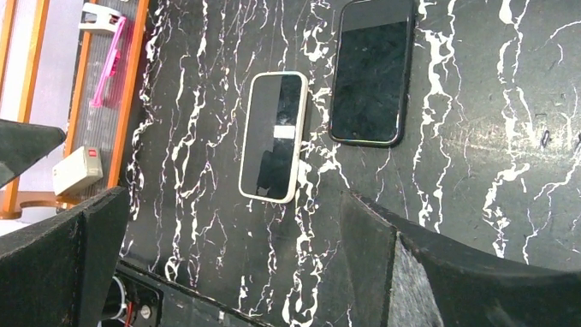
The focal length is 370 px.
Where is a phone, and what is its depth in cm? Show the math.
Location: (376, 18)
Endpoints: (336, 64), (409, 72)
Size in pixels = √((409 - 336)² + (72 - 64)²) = 73 px
Real size ≈ 7.4 cm
Distance = focal length × real size / size in pixels = 370 × 7.4 / 73 = 37.5 cm
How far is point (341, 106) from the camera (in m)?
0.388
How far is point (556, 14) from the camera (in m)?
0.292
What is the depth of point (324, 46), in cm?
41.8
